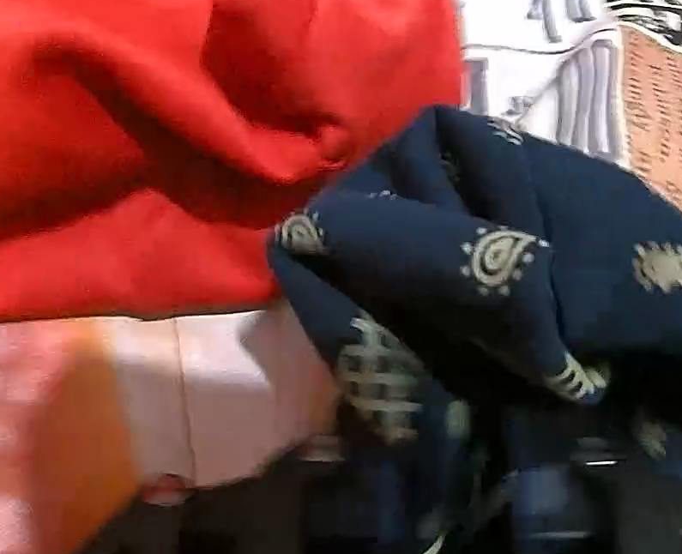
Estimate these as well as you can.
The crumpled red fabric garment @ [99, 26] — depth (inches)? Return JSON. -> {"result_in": 4}
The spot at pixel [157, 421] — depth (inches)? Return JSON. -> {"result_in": 5}
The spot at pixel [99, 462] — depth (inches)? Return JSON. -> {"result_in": 5}
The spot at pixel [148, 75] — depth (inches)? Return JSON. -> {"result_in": 4}
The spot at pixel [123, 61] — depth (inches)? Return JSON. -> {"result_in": 4}
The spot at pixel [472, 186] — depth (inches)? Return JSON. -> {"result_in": 4}
